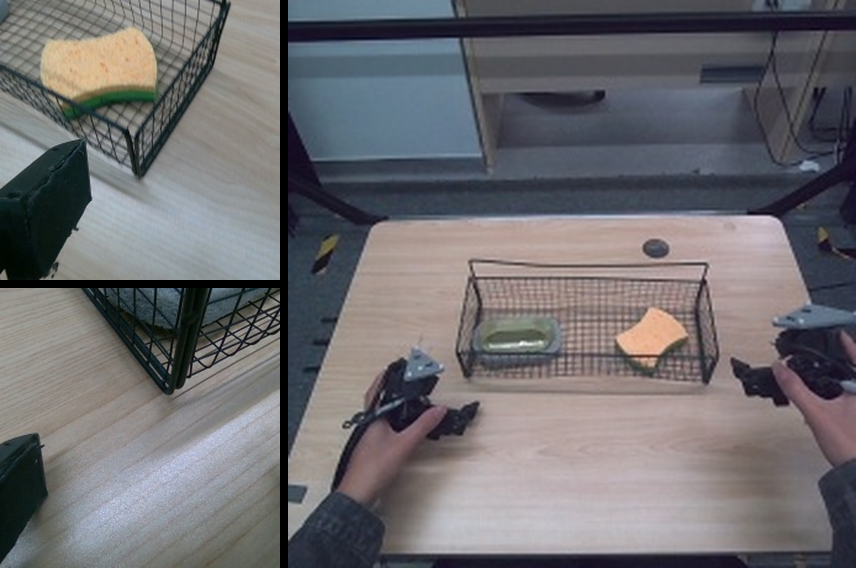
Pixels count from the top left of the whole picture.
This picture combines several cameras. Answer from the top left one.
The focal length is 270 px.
Tip to tip, the orange sponge at (99, 63) measures about 99 millimeters.
